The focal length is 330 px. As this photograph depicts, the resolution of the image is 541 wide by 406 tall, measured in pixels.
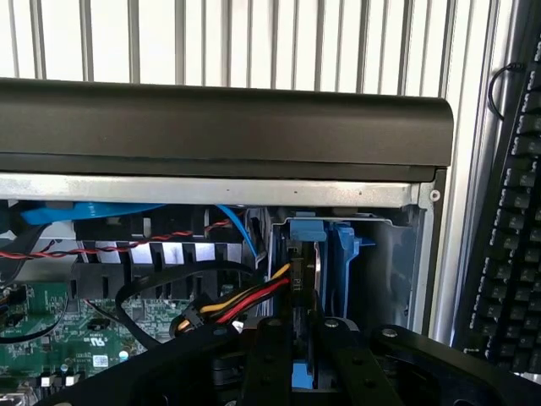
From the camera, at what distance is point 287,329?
104mm

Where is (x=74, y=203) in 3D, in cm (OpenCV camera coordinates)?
(-8.5, -0.1, 14.4)

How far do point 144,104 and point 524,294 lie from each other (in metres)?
0.362

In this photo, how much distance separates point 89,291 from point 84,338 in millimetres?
118

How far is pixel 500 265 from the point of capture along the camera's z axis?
306 mm

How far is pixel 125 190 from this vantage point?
0.449 feet

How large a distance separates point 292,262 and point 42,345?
277mm

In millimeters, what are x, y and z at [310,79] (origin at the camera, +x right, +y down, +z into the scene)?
(37, -117, 304)

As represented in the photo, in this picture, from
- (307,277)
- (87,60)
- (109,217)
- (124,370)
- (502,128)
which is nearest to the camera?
(124,370)

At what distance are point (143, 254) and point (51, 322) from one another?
162 mm

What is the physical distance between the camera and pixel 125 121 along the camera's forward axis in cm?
13.1

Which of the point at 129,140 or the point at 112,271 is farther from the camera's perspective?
the point at 112,271

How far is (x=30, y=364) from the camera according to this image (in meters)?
0.303

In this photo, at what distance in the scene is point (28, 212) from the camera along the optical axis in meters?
0.155

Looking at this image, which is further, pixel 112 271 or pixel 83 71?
pixel 83 71

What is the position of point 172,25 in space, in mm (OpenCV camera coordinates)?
(-85, -159, 289)

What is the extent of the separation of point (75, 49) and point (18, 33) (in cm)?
4.8

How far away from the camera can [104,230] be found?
8.21 inches

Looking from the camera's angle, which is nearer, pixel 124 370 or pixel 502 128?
pixel 124 370

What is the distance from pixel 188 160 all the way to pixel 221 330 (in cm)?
6.8

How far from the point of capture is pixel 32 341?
30.0 centimetres

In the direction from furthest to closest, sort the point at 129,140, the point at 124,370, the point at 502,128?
the point at 502,128
the point at 129,140
the point at 124,370

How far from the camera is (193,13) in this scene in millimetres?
289
